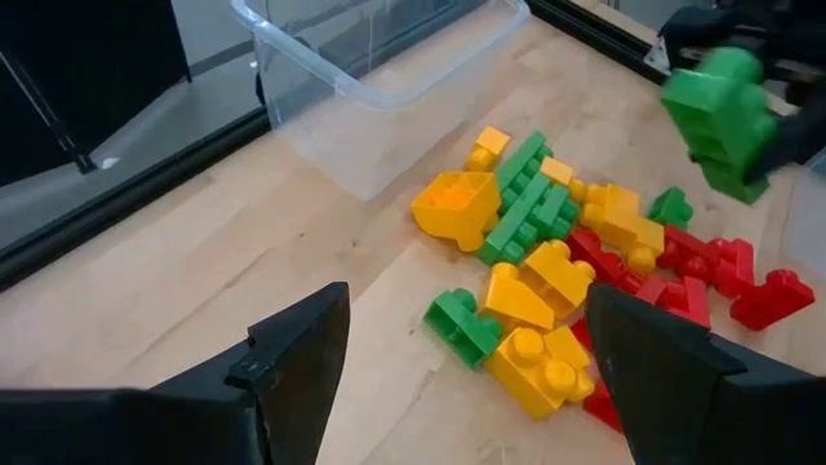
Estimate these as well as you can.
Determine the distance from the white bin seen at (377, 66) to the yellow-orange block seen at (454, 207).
27.9 centimeters
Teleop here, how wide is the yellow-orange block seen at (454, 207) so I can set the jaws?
7.7 centimeters
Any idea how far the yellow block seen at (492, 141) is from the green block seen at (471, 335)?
23.9 centimeters
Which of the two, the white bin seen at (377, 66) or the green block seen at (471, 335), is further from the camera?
the white bin
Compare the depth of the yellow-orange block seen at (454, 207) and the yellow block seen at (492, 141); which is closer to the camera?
the yellow-orange block
